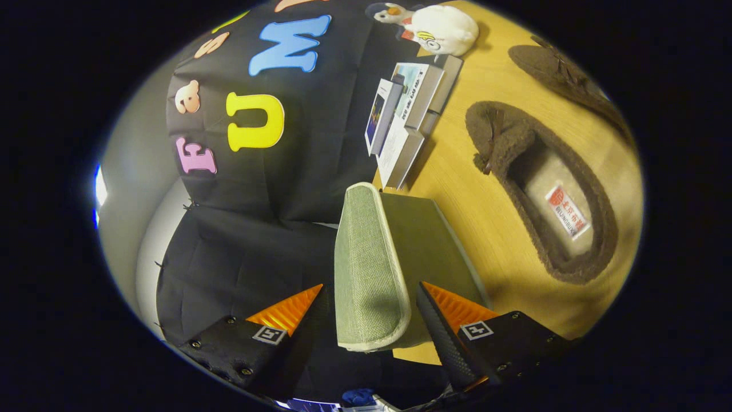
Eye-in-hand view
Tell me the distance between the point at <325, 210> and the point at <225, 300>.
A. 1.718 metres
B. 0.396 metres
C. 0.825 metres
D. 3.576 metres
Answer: C
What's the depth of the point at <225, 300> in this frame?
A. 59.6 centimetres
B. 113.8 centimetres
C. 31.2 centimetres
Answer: A
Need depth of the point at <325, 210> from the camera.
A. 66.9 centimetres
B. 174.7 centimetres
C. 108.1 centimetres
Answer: C
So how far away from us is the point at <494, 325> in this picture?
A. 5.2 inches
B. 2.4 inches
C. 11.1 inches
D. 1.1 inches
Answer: B
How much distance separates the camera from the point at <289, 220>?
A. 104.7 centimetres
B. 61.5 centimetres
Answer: A
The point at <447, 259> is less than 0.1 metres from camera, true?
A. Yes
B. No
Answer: B
